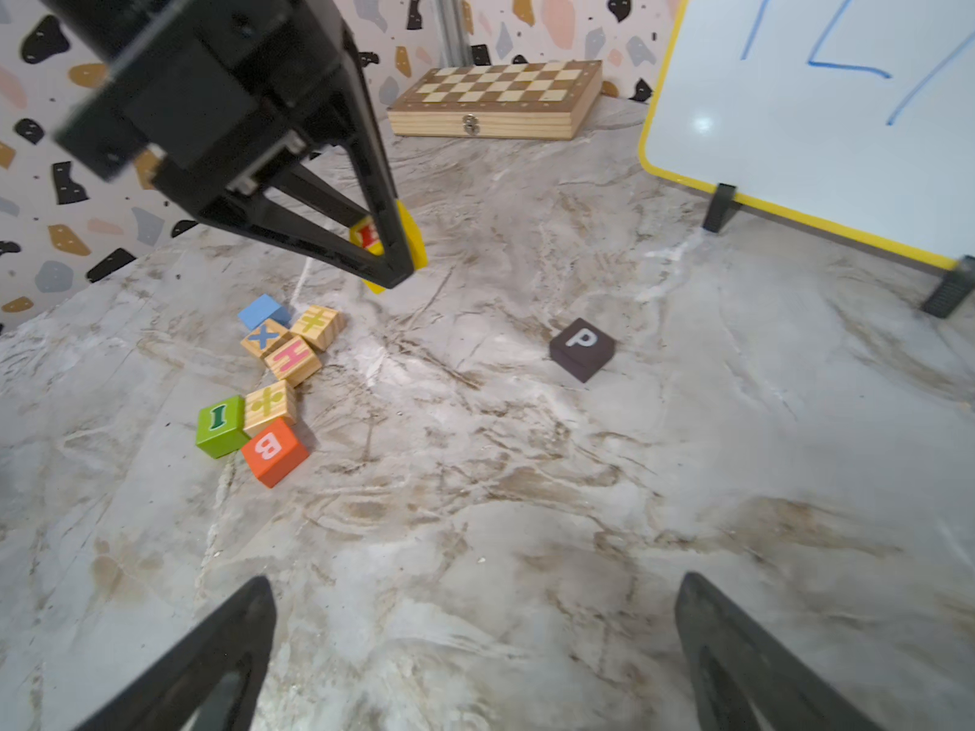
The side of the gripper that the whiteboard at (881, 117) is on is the right.
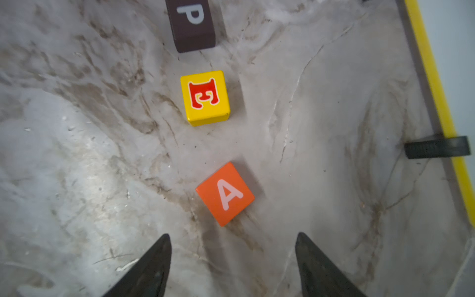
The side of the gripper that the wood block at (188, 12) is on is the left.
